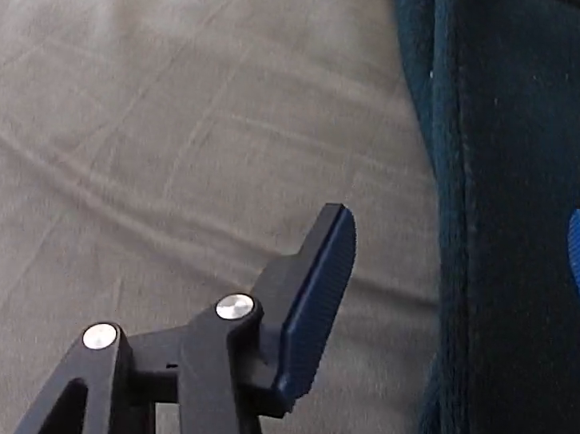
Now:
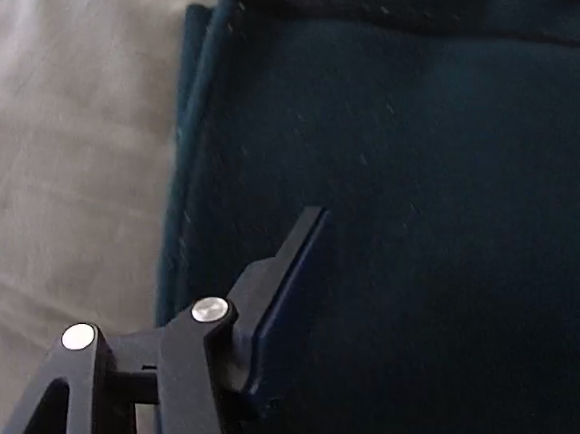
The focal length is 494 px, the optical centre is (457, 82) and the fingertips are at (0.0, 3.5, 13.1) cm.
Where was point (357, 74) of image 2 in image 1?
[569, 54]
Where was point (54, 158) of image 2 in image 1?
[271, 97]
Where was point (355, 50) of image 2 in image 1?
[564, 26]
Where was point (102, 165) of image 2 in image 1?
[329, 111]
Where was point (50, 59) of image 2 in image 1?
out of view
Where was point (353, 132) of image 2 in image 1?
[576, 99]
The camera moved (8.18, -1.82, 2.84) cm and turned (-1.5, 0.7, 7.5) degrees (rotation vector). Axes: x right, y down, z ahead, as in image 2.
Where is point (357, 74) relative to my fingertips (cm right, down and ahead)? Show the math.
Same point in image 1: (569, 54)
Lens distortion: small
With the camera's turn undone = (569, 54) rotated by (1.5, -0.7, -7.5) degrees = (557, 27)
Shift in x = 557 - 357 = 200 px
Pixels from centre = 557 - 457 = 100 px
Depth = (focal length * move right - pixels from centre * move ahead) / shift = (494 * 8.18 - 100 * 2.84) / 200 = (4040.92 - 284) / 200 = 3756.92 / 200 = 18.8 cm
Right of the camera = (x - centre x) * depth / focal length = (357 - 457) * 18.8 / 494 = -3.8 cm
Down from the camera = (y - centre y) * depth / focal length = (74 - 82) * 18.8 / 494 = -0.3 cm
Offset = (right, down, depth) - fingertips = (-3.8, -0.3, 18.8) - (0.0, 3.5, 13.1) = (-3.8, -3.8, 5.7) cm
Is that point where the fingertips would close? no
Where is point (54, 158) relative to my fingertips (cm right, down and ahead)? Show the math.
Same point in image 1: (271, 97)
Lens distortion: too large to triangulate
Depth by eye ~ 13.6 cm
Right of the camera ~ -14.9 cm
Down from the camera ~ 2.8 cm
Offset = (right, down, depth) - fingertips = (-14.9, 2.8, 13.6) - (0.0, 3.5, 13.1) = (-14.9, -0.7, 0.5) cm
Is that point where the fingertips would close? no
